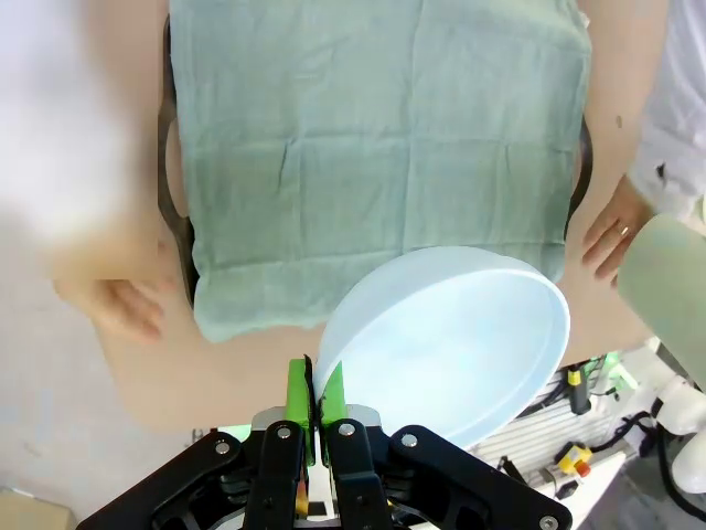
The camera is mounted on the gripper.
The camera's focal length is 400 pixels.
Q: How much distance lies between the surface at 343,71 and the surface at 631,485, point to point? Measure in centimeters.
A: around 424.1 centimetres
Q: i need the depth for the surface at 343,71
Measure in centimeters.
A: around 31.0 centimetres
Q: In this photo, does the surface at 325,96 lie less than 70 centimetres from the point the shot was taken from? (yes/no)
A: yes
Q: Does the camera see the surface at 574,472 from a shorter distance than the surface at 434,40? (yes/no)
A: no
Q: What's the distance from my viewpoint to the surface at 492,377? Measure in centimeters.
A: around 18.7 centimetres
